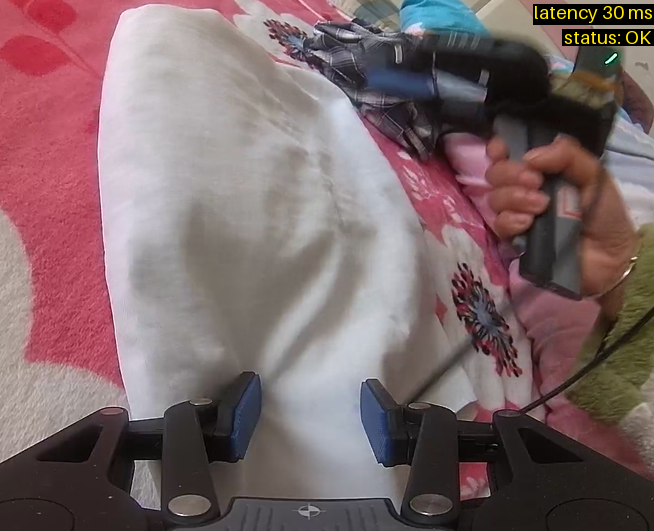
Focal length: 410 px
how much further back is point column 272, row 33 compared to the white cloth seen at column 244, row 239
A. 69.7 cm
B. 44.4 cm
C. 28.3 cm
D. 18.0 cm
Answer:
C.
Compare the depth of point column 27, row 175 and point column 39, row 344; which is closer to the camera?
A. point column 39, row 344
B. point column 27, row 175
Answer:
A.
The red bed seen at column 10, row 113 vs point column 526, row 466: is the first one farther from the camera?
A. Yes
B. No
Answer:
A.
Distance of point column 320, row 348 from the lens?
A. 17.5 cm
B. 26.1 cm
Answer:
A.
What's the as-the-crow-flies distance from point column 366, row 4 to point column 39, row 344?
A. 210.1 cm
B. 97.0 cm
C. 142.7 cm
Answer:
B.
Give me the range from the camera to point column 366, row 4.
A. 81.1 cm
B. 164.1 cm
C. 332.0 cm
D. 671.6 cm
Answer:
A.
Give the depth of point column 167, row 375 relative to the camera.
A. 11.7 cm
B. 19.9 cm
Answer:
A.
